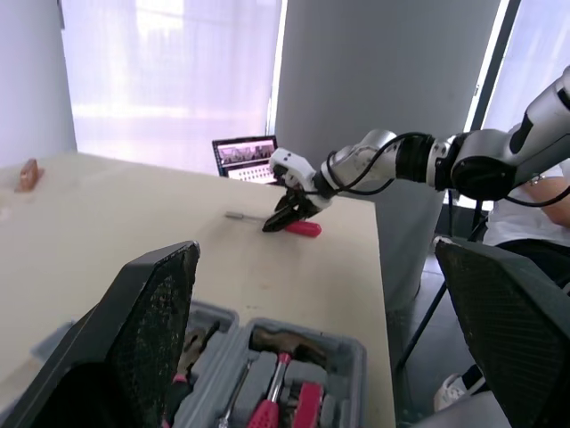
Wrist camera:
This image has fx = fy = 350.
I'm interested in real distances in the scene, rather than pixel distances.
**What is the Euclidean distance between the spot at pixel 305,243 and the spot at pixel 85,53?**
83.8 centimeters

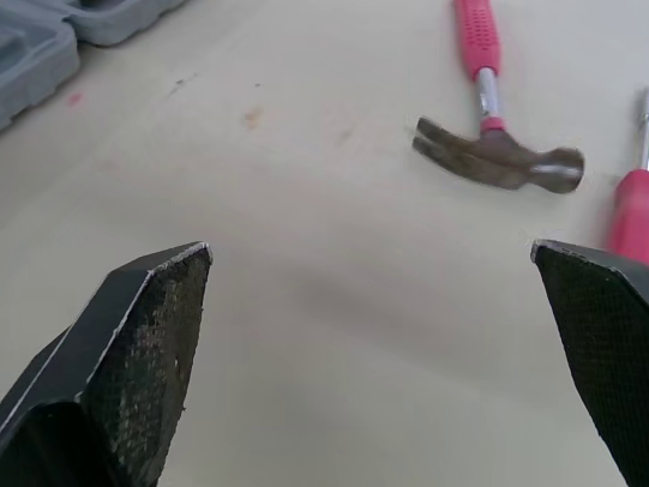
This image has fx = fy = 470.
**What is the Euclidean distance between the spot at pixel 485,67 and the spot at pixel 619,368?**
21.4 centimeters

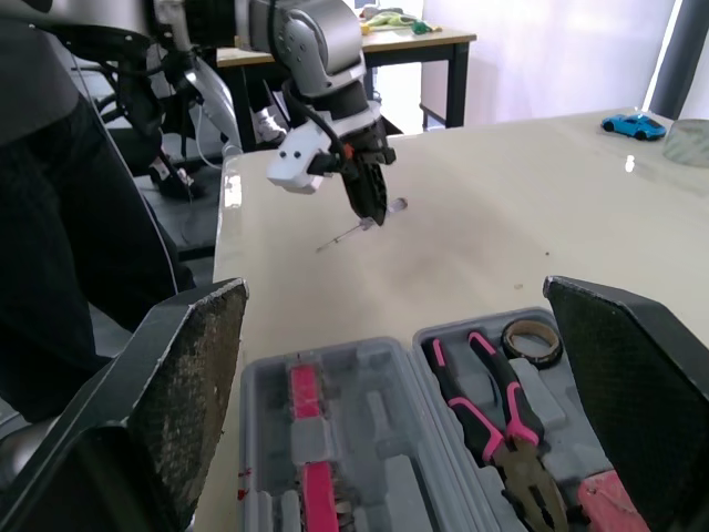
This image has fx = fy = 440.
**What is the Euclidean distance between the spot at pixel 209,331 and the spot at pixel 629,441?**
7.5 centimeters

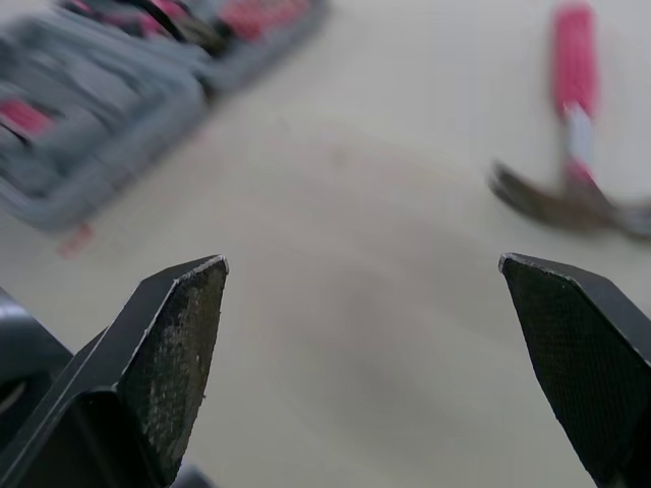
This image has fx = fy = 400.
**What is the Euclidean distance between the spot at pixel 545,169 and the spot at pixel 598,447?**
15.3 centimeters

